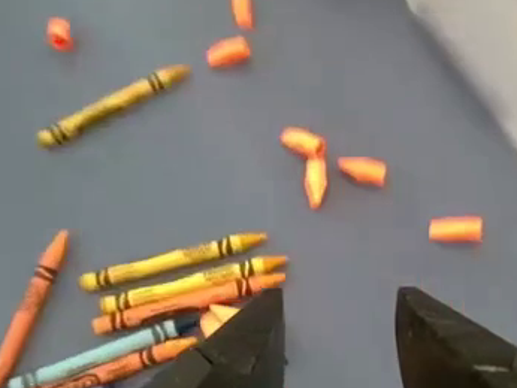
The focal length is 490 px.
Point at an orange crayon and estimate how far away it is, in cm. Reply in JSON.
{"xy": [239, 288], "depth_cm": 23.2}
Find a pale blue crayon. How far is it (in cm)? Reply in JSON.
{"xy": [166, 330], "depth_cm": 22.7}
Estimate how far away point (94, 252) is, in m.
0.245
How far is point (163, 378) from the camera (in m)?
0.067
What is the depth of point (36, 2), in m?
0.308
